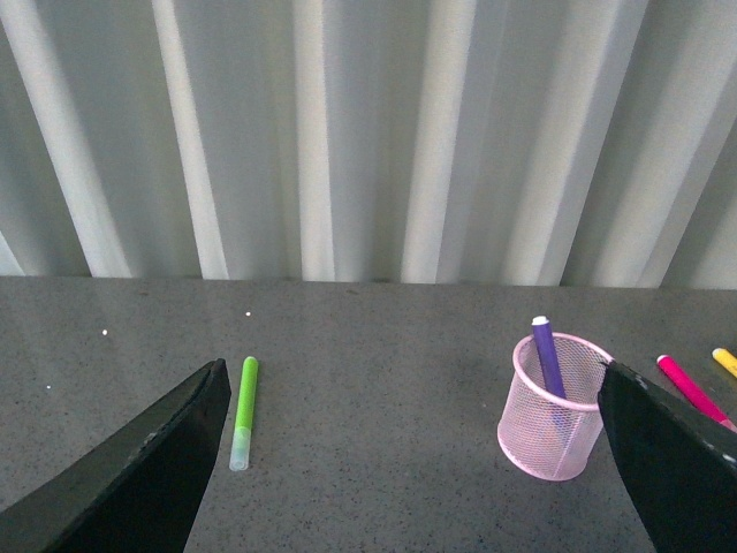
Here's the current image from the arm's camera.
Prompt: Let me know the depth of pixel (x=321, y=236). Report lengths in inches.
Response: Around 24.5 inches.

Prompt: How far apart are pixel (x=610, y=319) and pixel (x=109, y=256) in real space, point to point in inches?
Response: Around 27.3 inches.

Prompt: What's the depth to pixel (x=572, y=445) in inches?
Response: I'd say 14.5 inches.

Prompt: Which is closer to the camera if you compare pixel (x=196, y=485) and pixel (x=367, y=320)?
Response: Pixel (x=196, y=485) is closest.

Prompt: Could you tell me how far apart pixel (x=196, y=485) and pixel (x=367, y=320) really are in inches?
Response: Estimated: 19.9 inches.

Prompt: Camera distance of pixel (x=610, y=319) in inches?
Response: 24.3 inches or so.

Prompt: Which one is farther, camera-wise: pixel (x=389, y=395) or pixel (x=109, y=256)?
Response: It would be pixel (x=109, y=256).

Prompt: Find the distance between pixel (x=389, y=395) and pixel (x=572, y=445). Report lengths in inches.
Response: My estimate is 7.0 inches.

